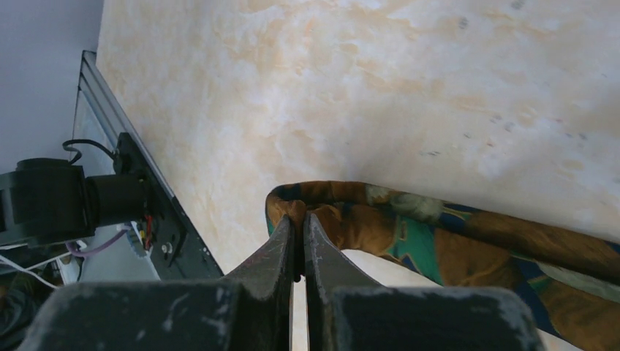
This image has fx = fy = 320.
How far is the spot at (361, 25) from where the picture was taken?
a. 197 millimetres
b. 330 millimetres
a
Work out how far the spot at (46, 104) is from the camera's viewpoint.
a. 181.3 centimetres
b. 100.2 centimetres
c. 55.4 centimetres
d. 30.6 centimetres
c
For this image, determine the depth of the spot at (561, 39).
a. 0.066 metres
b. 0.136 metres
b
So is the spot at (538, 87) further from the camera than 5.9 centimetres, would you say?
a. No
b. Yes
b
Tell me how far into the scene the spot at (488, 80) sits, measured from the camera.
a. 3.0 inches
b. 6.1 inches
b
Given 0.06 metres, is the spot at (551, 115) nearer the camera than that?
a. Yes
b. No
b
